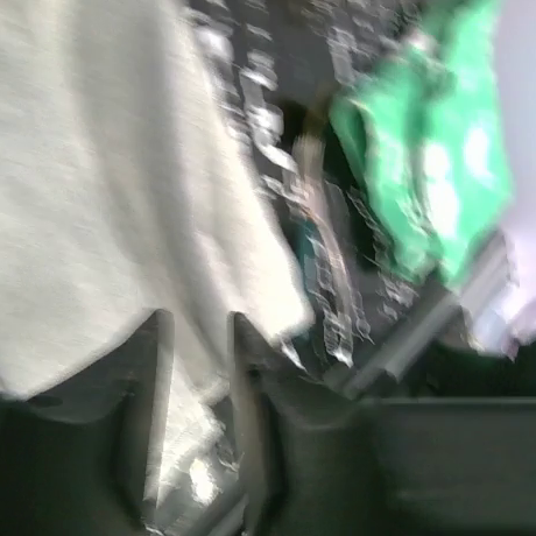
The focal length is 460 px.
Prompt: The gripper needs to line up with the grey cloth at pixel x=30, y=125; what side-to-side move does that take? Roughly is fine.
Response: Just about 3 in left.

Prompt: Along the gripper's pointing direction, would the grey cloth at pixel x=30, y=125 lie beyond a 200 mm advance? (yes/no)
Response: No.

